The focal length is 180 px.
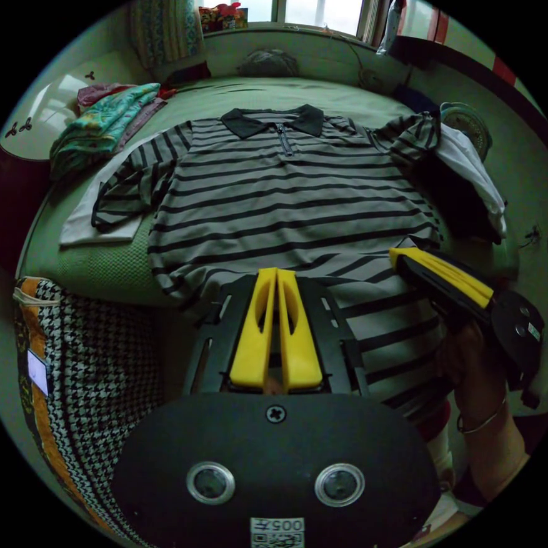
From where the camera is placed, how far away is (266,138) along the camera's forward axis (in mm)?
323

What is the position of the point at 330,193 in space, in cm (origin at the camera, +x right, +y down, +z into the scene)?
(9.5, -13.6, 26.9)

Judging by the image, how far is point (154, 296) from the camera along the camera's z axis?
0.26m

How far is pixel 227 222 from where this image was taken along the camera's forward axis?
0.26 metres

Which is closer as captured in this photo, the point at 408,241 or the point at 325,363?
the point at 325,363

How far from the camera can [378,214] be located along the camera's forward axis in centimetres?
25.4

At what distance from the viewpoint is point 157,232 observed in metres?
0.23

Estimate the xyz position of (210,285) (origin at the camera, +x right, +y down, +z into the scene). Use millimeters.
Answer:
(-77, 14, 205)

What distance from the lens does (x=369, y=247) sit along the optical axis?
0.804 feet

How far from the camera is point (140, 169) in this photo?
252 millimetres

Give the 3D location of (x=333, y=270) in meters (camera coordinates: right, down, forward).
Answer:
(0.077, -0.005, 0.217)

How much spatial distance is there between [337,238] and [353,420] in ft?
0.79

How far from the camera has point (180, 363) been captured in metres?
0.54

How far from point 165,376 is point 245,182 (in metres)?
0.70

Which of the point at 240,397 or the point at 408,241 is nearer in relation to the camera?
the point at 240,397

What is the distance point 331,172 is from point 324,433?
14.49 inches

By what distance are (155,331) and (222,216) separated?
0.55m

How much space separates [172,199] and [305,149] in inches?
10.74

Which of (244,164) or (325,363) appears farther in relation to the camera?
(244,164)

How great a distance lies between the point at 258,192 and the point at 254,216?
0.05 metres

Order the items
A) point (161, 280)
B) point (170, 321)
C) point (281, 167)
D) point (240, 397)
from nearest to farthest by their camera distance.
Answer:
point (240, 397) < point (161, 280) < point (281, 167) < point (170, 321)

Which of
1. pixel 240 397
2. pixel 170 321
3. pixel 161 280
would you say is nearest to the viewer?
pixel 240 397

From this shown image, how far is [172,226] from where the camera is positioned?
0.25 m
